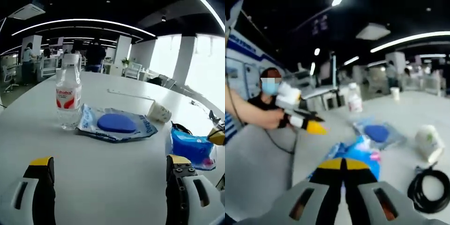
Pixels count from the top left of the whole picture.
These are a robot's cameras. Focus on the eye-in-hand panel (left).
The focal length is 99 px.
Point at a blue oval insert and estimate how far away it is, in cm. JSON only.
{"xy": [116, 124], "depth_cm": 27.0}
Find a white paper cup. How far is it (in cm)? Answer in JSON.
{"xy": [159, 111], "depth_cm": 32.3}
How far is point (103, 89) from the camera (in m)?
0.546
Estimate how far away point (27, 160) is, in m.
0.136
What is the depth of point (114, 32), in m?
3.975
